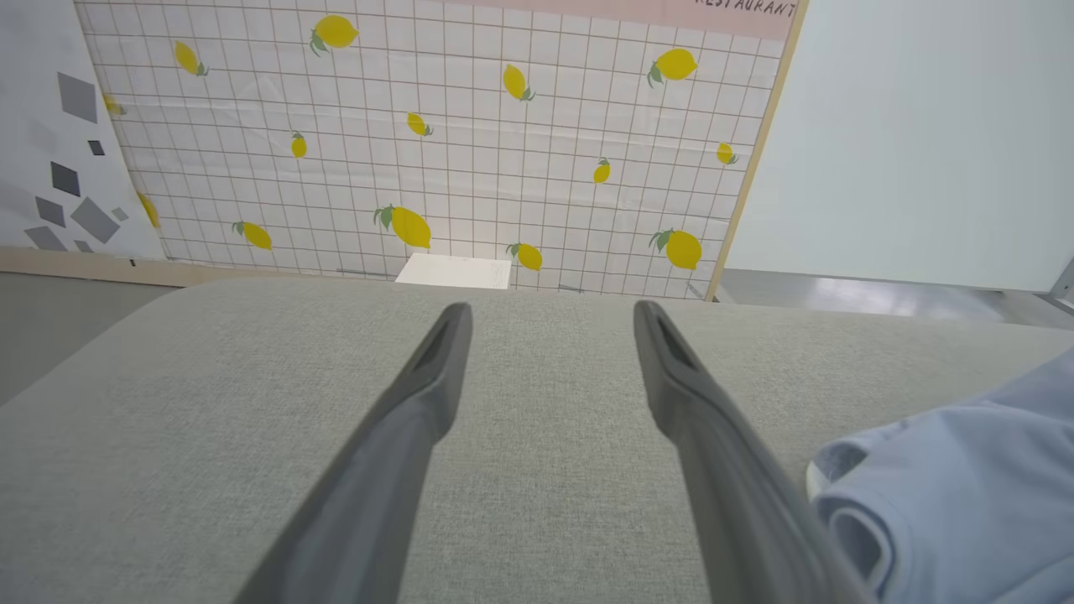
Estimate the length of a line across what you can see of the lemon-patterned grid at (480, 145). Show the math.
Real span ~ 123.7 cm
Opposite edges: (114, 119), (747, 164)
Span in the image = sqrt((747 - 114)**2 + (164 - 119)**2) = 635 px
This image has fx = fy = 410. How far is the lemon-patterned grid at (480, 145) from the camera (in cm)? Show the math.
Distance = focal length * real span / span in the image = 410 * 123.7 / 635 = 79.9 cm
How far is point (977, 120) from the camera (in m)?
0.898
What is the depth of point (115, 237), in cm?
89.5
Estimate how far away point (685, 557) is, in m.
0.181
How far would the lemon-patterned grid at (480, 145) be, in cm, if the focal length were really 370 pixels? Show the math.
Distance = focal length * real span / span in the image = 370 * 123.7 / 635 = 72.1 cm
